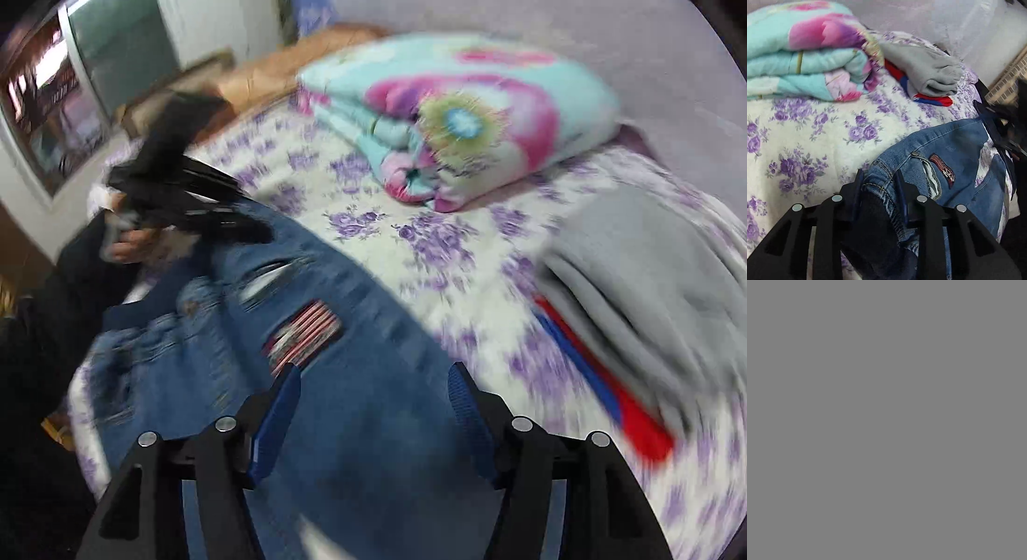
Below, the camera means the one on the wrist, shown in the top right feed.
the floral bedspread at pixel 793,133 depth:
12.8 centimetres
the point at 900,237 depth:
9.7 centimetres
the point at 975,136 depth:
36.6 centimetres
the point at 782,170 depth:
10.2 centimetres
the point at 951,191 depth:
17.2 centimetres
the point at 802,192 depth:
10.4 centimetres
